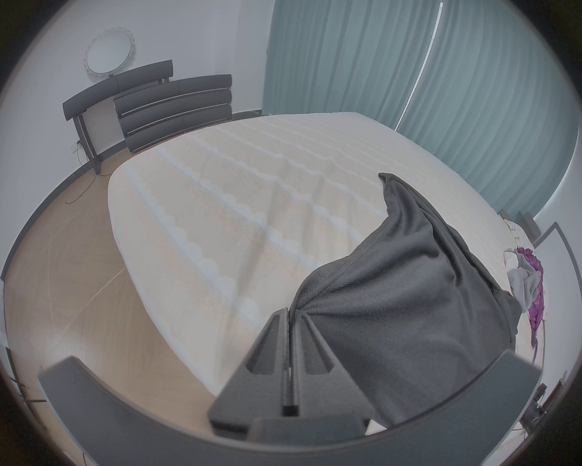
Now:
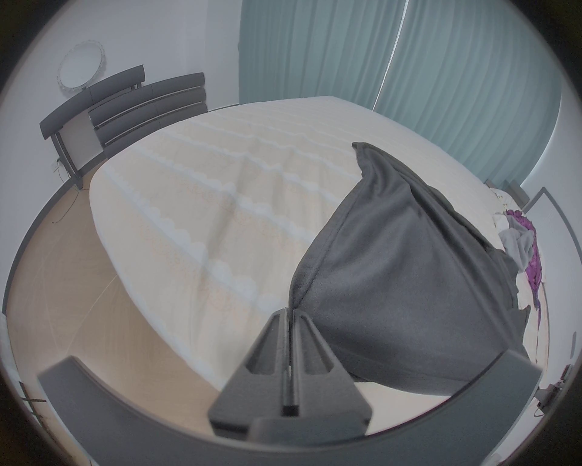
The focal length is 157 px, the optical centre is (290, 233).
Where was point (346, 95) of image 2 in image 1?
[371, 112]
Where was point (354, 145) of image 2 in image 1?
[381, 176]
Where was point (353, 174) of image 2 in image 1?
[379, 211]
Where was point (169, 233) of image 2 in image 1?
[196, 262]
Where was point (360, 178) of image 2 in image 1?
[386, 216]
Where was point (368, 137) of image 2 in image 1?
[393, 165]
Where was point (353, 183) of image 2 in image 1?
[379, 220]
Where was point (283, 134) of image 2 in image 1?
[313, 157]
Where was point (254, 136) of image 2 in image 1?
[283, 156]
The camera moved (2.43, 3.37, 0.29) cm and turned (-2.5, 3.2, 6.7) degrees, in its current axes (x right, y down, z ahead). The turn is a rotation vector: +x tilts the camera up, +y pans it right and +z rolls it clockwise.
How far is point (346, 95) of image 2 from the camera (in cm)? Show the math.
In image 1: (371, 112)
Lens distortion: too large to triangulate
Estimated depth ≈ 110.8 cm
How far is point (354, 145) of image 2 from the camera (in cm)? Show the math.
In image 1: (381, 176)
Lens distortion: too large to triangulate
Estimated depth ≈ 30.9 cm
